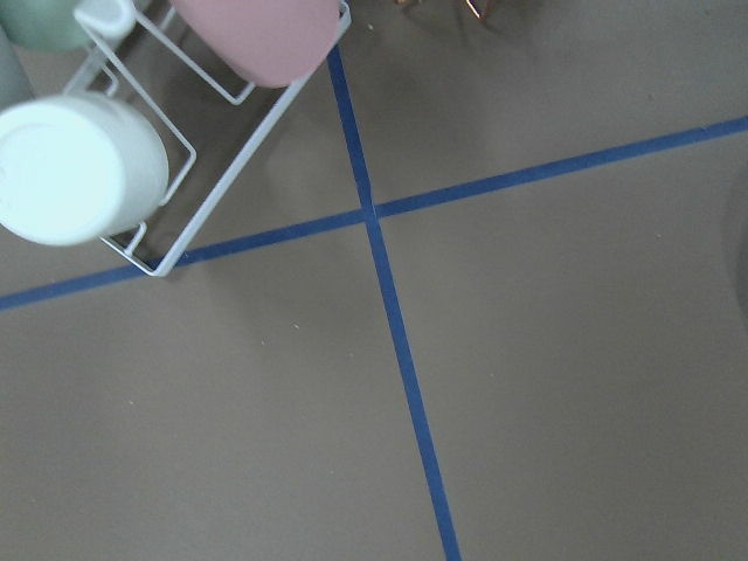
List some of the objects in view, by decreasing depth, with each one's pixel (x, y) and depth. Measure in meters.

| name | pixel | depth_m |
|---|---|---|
| pink cup | [269, 43] | 0.283 |
| light green cup | [34, 25] | 0.283 |
| white cup | [76, 168] | 0.223 |

